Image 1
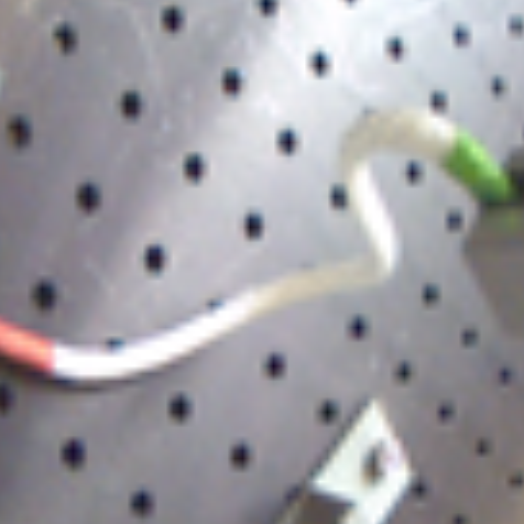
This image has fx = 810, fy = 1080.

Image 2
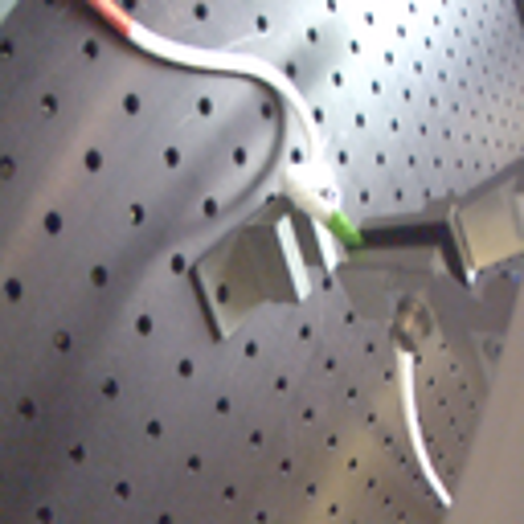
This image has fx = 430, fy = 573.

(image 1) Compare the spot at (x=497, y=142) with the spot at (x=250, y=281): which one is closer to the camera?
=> the spot at (x=250, y=281)
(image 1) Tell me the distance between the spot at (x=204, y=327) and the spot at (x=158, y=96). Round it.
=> ~5 cm
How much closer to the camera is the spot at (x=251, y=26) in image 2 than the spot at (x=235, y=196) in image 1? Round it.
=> 5 cm
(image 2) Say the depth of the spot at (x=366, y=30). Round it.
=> ~25 cm
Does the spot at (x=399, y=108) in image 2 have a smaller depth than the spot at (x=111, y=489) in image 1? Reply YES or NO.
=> NO
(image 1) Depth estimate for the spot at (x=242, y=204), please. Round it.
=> ~25 cm
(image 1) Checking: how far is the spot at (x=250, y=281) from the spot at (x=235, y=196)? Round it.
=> ~2 cm
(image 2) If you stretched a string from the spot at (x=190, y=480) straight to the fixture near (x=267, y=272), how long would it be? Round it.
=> ~8 cm
